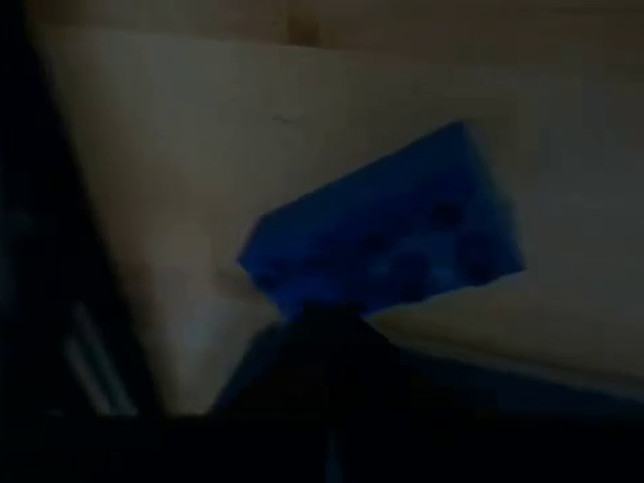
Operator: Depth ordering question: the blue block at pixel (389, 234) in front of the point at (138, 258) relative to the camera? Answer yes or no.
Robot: Yes
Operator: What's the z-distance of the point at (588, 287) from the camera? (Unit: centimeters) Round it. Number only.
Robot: 12
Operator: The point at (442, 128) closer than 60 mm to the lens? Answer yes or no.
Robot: No
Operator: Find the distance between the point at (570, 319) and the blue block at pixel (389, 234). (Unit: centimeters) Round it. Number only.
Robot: 7
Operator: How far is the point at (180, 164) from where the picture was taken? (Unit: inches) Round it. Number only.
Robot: 5
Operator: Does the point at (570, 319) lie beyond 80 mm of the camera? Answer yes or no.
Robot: Yes
